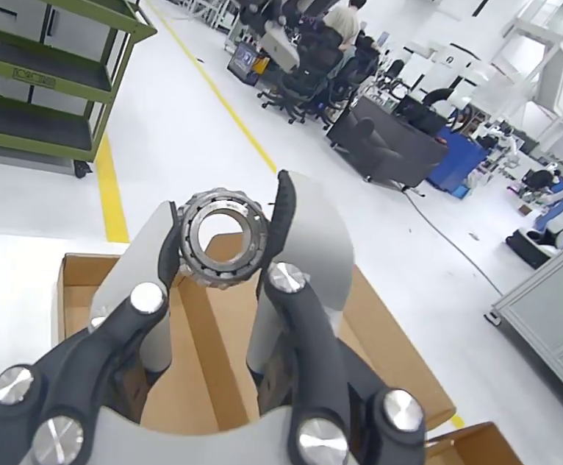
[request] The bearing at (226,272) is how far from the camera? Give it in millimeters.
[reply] Estimated at 120 millimeters.
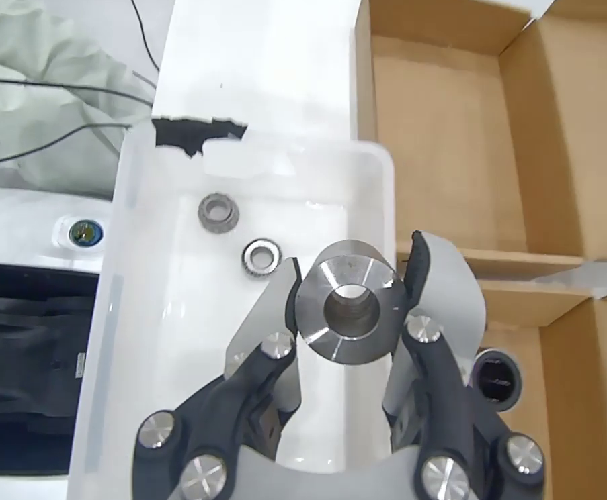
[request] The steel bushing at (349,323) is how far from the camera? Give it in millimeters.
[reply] Estimated at 110 millimeters.
